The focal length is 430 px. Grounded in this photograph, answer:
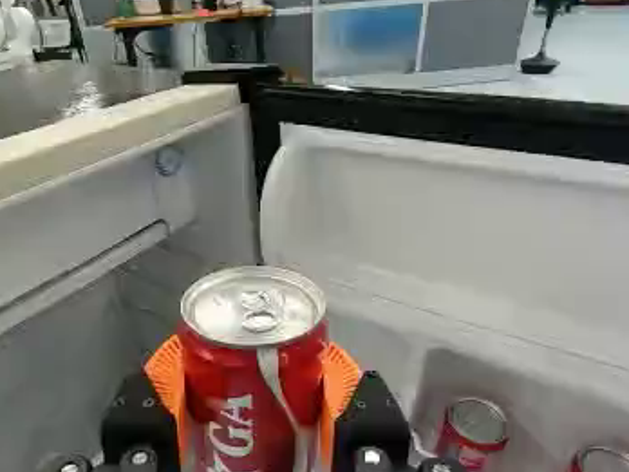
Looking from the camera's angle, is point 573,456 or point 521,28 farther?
point 521,28

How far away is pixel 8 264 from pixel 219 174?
23.0 cm

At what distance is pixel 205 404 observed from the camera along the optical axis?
0.156 meters

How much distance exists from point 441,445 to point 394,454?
342 millimetres

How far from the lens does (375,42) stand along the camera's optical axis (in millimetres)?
3650

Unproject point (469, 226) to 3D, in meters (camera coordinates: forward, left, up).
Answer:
(0.375, -0.125, 0.005)

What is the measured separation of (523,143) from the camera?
33.5cm

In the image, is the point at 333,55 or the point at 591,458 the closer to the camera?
the point at 591,458

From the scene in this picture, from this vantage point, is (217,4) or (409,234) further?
(217,4)

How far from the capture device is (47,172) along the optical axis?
28.0 cm

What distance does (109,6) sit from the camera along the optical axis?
299.1 centimetres

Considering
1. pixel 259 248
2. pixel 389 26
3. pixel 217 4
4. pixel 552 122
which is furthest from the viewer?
pixel 389 26

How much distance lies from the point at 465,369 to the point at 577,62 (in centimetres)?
512.8

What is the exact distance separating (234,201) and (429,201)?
0.685 feet

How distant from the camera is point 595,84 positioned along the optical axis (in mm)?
3946

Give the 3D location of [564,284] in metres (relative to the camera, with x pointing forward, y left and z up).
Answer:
(0.347, -0.187, -0.039)

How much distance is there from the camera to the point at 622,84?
3.938 metres

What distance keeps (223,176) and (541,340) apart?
13.15 inches

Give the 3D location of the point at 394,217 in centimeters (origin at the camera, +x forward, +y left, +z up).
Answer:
(40.2, -7.0, 1.4)

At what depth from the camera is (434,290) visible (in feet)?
1.305

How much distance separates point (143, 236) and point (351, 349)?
0.860 ft

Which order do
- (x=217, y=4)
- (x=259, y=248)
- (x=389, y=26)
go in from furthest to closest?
(x=389, y=26)
(x=217, y=4)
(x=259, y=248)

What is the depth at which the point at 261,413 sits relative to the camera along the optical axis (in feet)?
0.512
